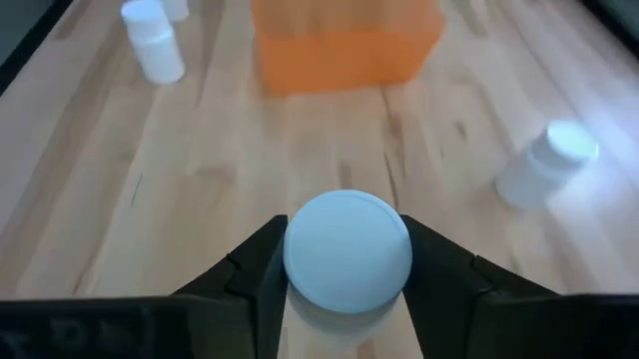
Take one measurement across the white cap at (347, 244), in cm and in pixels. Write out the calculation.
Actual span ≈ 3.4 cm
Endpoints: (347, 190), (347, 312)
Apparent span = 312 - 190 = 122 px
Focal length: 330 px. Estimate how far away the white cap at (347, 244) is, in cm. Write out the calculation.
Distance = focal length × actual span / apparent span = 330 × 3.4 / 122 = 9.2 cm
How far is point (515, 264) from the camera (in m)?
0.247
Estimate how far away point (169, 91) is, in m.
0.327
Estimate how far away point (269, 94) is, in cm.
33.5
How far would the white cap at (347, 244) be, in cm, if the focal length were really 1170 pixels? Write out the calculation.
Distance = focal length × actual span / apparent span = 1170 × 3.4 / 122 = 32.6 cm
